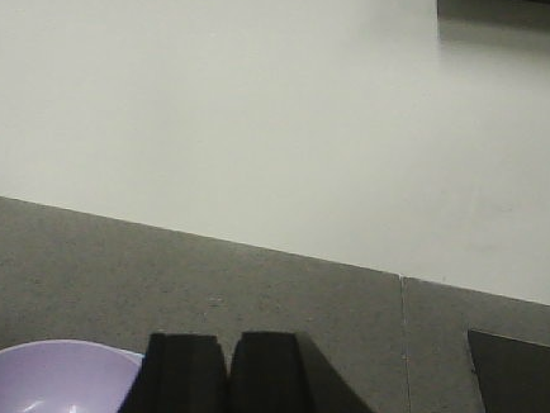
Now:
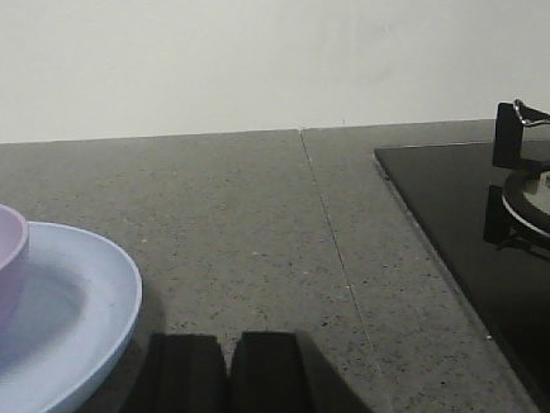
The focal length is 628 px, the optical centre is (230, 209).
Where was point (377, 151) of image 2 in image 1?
[469, 332]
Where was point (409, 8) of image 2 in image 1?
[533, 197]
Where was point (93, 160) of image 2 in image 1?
[210, 267]
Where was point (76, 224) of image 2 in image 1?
hidden
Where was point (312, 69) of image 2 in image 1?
[426, 227]
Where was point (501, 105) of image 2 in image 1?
out of view
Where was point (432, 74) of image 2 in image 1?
[541, 259]
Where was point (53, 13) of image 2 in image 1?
[206, 129]
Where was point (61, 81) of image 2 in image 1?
[197, 184]
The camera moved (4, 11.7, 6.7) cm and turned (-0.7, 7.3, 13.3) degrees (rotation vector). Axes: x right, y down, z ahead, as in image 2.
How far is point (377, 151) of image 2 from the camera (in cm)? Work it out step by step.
Same point in image 1: (469, 332)
Lens distortion: small
Without the rotation = (469, 332) rotated by (0.7, -7.3, -13.3) degrees = (401, 273)
Disparity in y = 273 - 151 = 122 px
Pixels from centre = 273 - 209 = 64 px
Depth = (focal length * move down - pixels from centre * move ahead) / disparity = (628 * 11.7 - 64 * 6.7) / 122 = (7347.6 - 428.8) / 122 = 6918.8 / 122 = 56.7 cm
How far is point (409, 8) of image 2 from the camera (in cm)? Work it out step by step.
Same point in image 1: (533, 197)
Lens distortion: small
Without the rotation = (533, 197) rotated by (0.7, -7.3, -13.3) degrees = (429, 133)
Disparity in y = 133 - 8 = 125 px
Pixels from centre = 133 - 209 = -76 px
Depth = (focal length * move down - pixels from centre * move ahead) / disparity = (628 * 11.7 - (-76) * 6.7) / 125 = (7347.6 - (-509.2)) / 125 = 7856.8 / 125 = 62.9 cm
